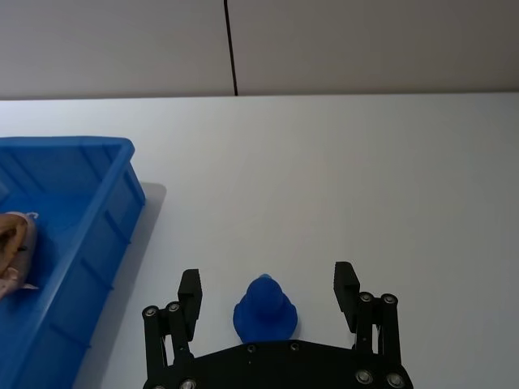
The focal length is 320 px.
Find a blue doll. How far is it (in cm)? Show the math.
Location: (264, 308)
Edge pixels: (233, 310), (294, 305)
Span in pixels = √((294 − 233)² + (310 − 305)²) = 61 px
Real span ≈ 4.5 cm
Distance = focal length × real span ÷ span in pixels = 320 × 4.5 ÷ 61 = 23.6 cm
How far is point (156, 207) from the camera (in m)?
0.34
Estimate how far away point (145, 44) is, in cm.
42.1
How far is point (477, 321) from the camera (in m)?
0.24
